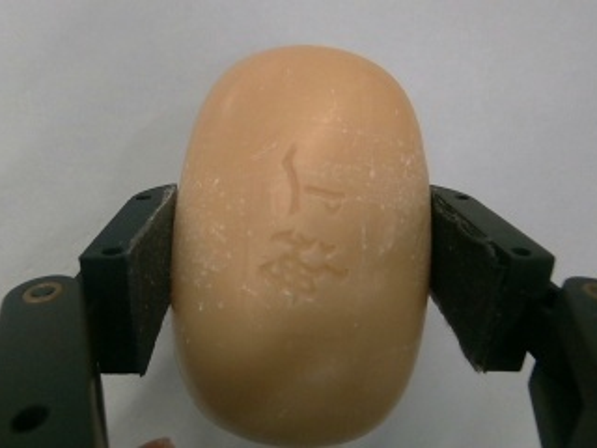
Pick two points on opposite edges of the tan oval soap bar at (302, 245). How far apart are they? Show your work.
Real span ≈ 5.3 cm
Endpoints: (174, 240), (427, 251)
Span in the image = √((427 − 174)² + (251 − 240)²) = 253 px
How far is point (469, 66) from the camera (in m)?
0.145
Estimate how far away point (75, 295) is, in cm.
7.0
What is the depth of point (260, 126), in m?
0.080
